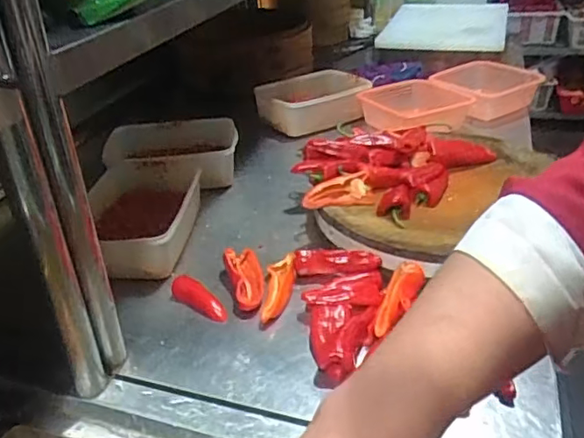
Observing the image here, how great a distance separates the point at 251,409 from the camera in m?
0.650

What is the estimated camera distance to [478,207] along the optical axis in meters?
0.914

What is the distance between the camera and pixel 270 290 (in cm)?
82.2

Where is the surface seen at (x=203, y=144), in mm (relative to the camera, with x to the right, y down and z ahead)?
(-201, -169, 1278)

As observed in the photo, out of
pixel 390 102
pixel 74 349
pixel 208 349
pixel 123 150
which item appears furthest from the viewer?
pixel 390 102

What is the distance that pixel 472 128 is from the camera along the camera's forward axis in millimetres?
1338

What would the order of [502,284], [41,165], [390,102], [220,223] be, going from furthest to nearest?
[390,102] > [220,223] > [41,165] > [502,284]

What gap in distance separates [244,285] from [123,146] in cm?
56.2

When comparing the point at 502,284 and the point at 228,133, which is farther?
the point at 228,133

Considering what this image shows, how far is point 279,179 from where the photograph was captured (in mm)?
1188

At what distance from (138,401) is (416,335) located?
1.555 ft

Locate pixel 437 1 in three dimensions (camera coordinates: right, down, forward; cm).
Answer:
(52.6, -78.9, 209.6)

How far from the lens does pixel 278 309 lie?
78.2cm

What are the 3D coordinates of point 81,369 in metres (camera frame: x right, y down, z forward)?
(-0.247, 0.177, 0.657)

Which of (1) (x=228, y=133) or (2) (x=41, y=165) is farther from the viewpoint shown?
(1) (x=228, y=133)

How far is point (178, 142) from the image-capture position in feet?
4.097

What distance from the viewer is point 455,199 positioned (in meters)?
0.934

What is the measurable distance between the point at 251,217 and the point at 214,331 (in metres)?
0.312

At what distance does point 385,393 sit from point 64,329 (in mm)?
478

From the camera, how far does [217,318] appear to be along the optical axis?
2.589 ft

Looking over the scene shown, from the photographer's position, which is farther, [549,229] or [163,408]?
[163,408]

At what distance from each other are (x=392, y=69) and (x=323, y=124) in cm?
40.0

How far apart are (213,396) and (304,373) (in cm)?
11.3
